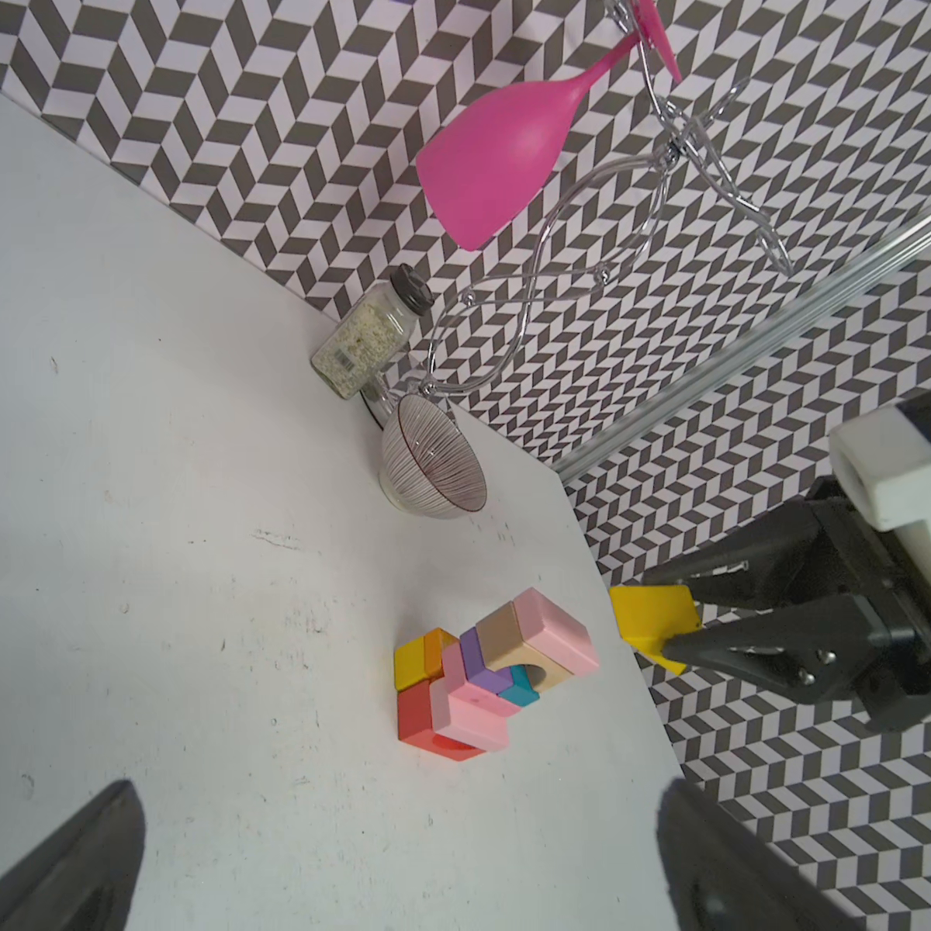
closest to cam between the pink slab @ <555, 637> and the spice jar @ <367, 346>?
the pink slab
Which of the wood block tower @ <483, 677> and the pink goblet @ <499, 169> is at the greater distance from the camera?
the pink goblet
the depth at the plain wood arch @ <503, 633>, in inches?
12.4 inches
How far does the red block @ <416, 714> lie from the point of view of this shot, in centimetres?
33.7 centimetres
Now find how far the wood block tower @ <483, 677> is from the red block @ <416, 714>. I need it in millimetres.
52 millimetres
